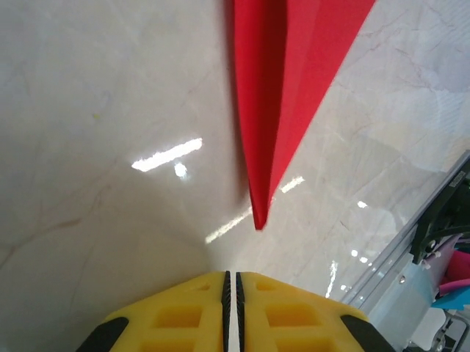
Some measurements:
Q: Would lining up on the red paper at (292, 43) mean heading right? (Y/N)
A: Y.
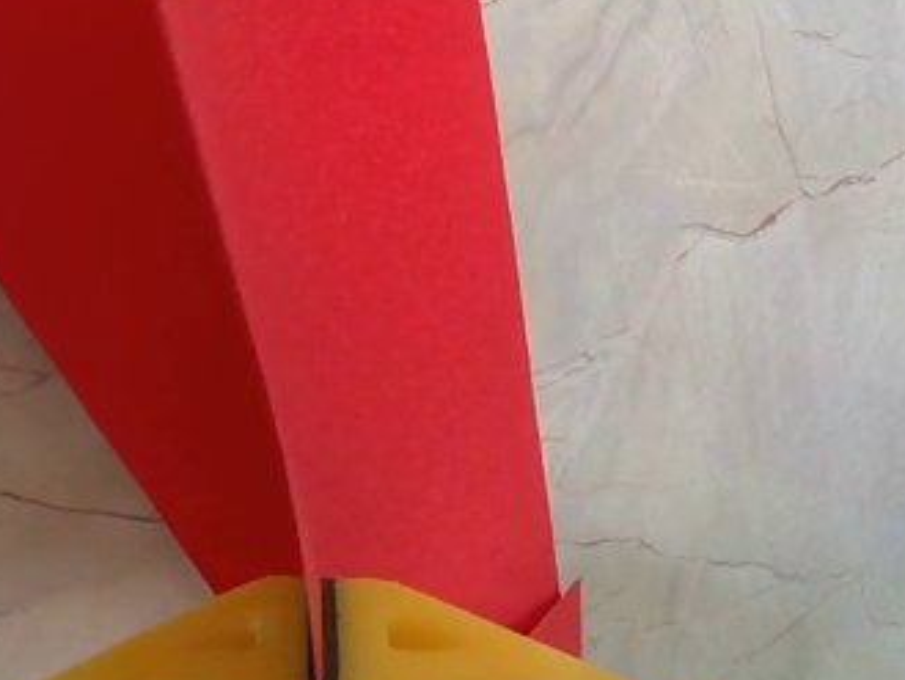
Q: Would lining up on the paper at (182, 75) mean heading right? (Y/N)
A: N.
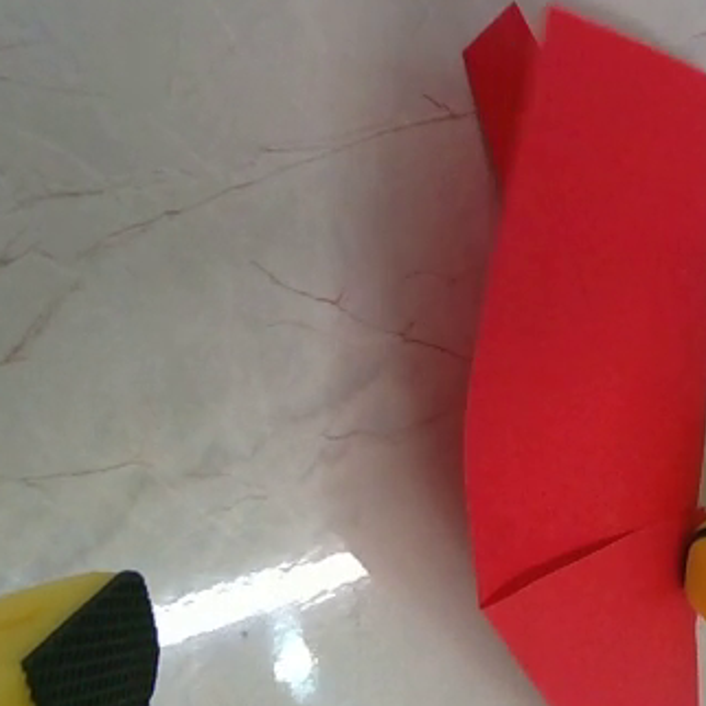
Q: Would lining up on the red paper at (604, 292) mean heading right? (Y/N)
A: Y.
